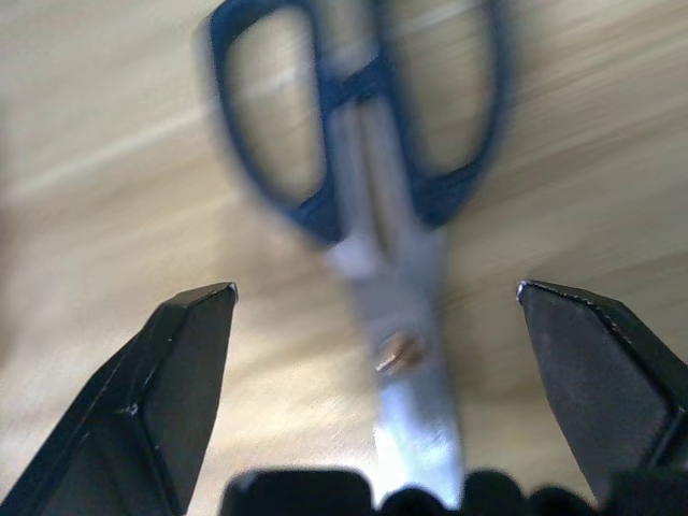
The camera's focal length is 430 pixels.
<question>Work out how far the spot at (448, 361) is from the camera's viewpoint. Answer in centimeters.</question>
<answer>About 10.7 cm.</answer>
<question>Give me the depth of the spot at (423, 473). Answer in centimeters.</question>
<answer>It's roughly 10.6 cm from the lens.</answer>
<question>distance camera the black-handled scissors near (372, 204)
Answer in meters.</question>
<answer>0.114 m.</answer>
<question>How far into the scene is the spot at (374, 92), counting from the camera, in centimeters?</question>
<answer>Its depth is about 11.8 cm.</answer>
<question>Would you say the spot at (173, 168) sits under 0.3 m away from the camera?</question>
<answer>yes</answer>
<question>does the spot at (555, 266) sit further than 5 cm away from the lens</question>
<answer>yes</answer>
